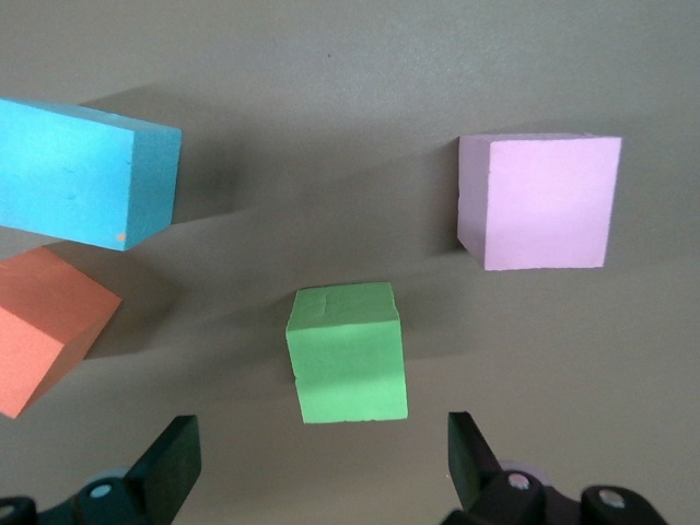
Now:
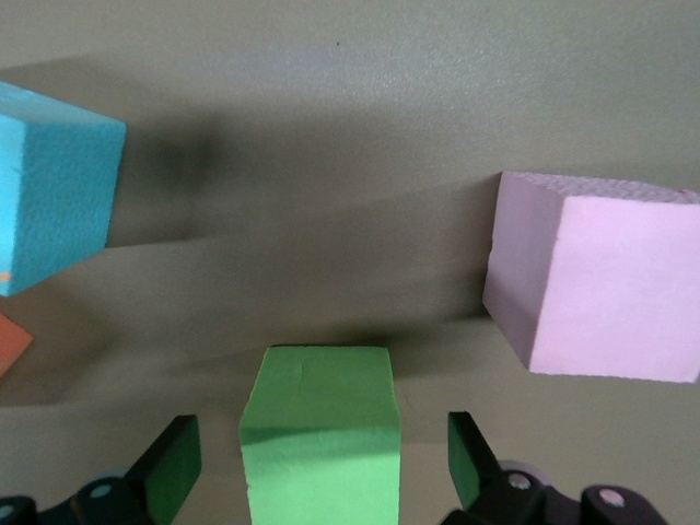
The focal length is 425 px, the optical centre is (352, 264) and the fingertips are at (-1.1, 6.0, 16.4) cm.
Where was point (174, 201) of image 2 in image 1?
[219, 183]
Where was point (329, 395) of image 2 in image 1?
[347, 311]
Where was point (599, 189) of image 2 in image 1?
[522, 137]
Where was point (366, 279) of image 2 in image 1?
[368, 229]
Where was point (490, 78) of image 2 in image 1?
[442, 68]
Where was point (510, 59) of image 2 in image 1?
[455, 53]
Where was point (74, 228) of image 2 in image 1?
[156, 205]
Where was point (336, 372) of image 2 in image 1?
[351, 298]
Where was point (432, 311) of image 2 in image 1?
[420, 249]
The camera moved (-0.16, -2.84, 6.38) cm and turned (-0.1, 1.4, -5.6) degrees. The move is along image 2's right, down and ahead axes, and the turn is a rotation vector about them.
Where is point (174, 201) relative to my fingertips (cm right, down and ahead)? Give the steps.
Same point in image 1: (219, 183)
Lens distortion: small
Without the rotation = (219, 183) rotated by (0.1, -1.4, 5.6) degrees = (216, 168)
Shift in x = 216 - 174 = 42 px
Pixels from centre = 216 - 352 = -136 px
Depth = (focal length * move right - pixels from centre * move ahead) / shift = (425 * (-0.16) - (-136) * 6.38) / 42 = (-68 - (-867.68)) / 42 = 799.68 / 42 = 19.0 cm
Right of the camera = (x - centre x) * depth / focal length = (174 - 352) * 19.0 / 425 = -8.0 cm
Down from the camera = (y - centre y) * depth / focal length = (201 - 264) * 19.0 / 425 = -2.8 cm
From the fingertips = (right, down, depth) - fingertips = (-8.0, -2.8, 19.0) - (-1.1, 6.0, 16.4) = (-6.9, -8.8, 2.6) cm
Between the fingers? no
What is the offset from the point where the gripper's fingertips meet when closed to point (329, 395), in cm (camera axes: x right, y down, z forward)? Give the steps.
Same point in image 1: (347, 311)
Lens distortion: small
Without the rotation = (347, 311) rotated by (0.1, -1.4, 5.6) degrees = (332, 309)
Shift in y = 309 - 395 = -86 px
Pixels from centre = 309 - 264 = 45 px
Depth = (focal length * move down - pixels from centre * move ahead) / shift = (425 * (-2.84) - 45 * 6.38) / (-86) = (-1207 - 287.1) / (-86) = -1494.1 / (-86) = 17.4 cm
Right of the camera = (x - centre x) * depth / focal length = (329 - 352) * 17.4 / 425 = -0.9 cm
Down from the camera = (y - centre y) * depth / focal length = (395 - 264) * 17.4 / 425 = 5.4 cm
From the fingertips = (right, down, depth) - fingertips = (-0.9, 5.4, 17.4) - (-1.1, 6.0, 16.4) = (0.2, -0.6, 1.0) cm
Between the fingers? maybe
